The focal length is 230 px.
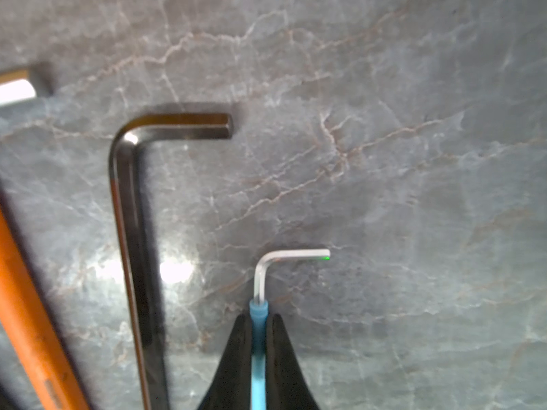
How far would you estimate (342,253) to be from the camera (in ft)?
0.314

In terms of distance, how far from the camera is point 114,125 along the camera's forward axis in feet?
0.250

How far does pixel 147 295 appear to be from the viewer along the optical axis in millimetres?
87

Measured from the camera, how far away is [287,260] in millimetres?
93

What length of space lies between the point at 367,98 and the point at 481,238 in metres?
0.072

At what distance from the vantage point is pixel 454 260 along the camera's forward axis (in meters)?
0.103

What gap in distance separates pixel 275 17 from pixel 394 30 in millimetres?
40

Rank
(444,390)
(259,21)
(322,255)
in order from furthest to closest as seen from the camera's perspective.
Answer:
(444,390)
(322,255)
(259,21)

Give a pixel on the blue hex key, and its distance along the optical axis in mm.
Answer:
(291, 255), 92 mm

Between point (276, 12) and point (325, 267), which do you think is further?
point (325, 267)

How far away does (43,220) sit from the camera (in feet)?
0.265

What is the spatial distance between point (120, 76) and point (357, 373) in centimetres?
14.8

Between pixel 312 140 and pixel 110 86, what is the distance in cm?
7.2

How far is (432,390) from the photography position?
116mm

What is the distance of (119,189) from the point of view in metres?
0.074

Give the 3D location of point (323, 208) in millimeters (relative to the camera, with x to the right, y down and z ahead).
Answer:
(19, 1, 90)

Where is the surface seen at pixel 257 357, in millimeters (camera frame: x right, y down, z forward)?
(-7, 57, 92)

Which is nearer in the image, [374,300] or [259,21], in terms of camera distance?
[259,21]
